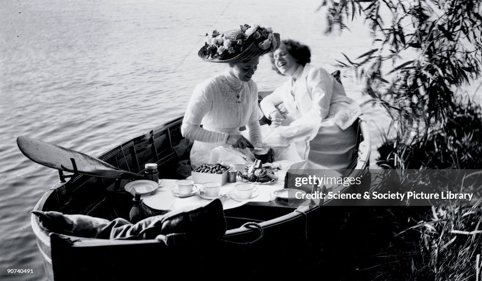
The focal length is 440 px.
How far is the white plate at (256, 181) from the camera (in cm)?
277.9
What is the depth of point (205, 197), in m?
2.537
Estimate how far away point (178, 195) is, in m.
2.590
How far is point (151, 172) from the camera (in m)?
2.750
